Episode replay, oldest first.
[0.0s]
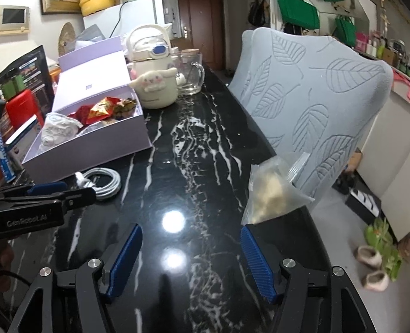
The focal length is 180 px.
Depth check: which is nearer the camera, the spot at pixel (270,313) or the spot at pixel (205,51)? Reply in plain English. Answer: The spot at pixel (270,313) is closer.
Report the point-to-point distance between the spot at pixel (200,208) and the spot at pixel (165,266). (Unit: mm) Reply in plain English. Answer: It's about 74 mm.
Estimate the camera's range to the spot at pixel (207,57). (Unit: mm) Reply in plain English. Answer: It's 3416 mm away.
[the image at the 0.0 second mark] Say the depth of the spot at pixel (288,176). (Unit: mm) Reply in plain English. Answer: 171 mm, roughly.
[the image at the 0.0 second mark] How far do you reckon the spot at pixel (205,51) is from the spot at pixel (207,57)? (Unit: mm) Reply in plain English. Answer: It comes to 154 mm.
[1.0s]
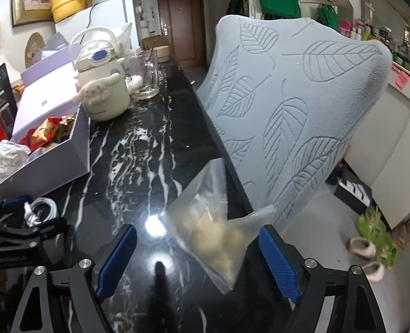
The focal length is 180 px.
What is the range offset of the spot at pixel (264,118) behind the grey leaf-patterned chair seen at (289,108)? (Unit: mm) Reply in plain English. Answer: The spot at pixel (264,118) is farther by 49 mm.
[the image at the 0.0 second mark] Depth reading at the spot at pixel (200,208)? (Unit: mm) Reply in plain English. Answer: Somewhere near 192 mm.
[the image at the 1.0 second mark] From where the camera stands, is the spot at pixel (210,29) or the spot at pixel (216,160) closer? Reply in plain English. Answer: It looks like the spot at pixel (216,160) is nearer.
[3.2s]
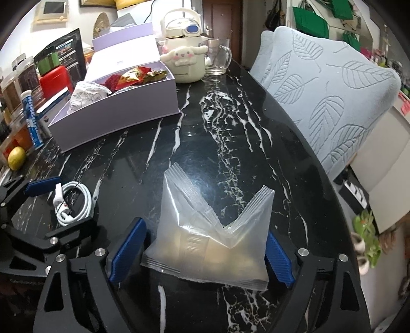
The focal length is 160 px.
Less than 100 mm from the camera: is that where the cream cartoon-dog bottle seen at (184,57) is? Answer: no
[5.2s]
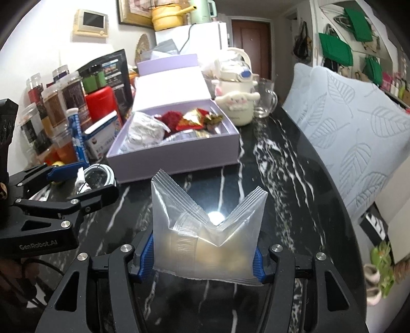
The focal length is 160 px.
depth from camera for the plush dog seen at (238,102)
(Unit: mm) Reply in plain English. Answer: Estimated at 311 mm.
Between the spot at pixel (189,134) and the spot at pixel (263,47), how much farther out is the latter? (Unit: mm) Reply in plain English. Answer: My estimate is 2298 mm.
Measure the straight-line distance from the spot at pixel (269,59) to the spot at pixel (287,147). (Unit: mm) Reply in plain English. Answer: Roughly 3861 mm in a straight line.
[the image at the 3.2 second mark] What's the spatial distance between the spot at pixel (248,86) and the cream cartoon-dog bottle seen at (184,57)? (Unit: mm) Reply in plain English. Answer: ~160 mm
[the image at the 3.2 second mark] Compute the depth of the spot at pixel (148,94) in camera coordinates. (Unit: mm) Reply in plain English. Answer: 193 mm.
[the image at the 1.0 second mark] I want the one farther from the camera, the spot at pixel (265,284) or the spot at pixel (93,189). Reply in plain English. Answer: The more distant is the spot at pixel (93,189).
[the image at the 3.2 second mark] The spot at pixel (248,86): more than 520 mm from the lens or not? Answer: no
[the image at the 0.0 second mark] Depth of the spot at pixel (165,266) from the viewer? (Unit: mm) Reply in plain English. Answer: 143 mm or so.
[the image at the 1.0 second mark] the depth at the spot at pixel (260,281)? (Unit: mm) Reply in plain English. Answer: Roughly 118 mm from the viewpoint.
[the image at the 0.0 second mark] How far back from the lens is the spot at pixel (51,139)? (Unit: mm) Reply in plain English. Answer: About 224 mm from the camera.
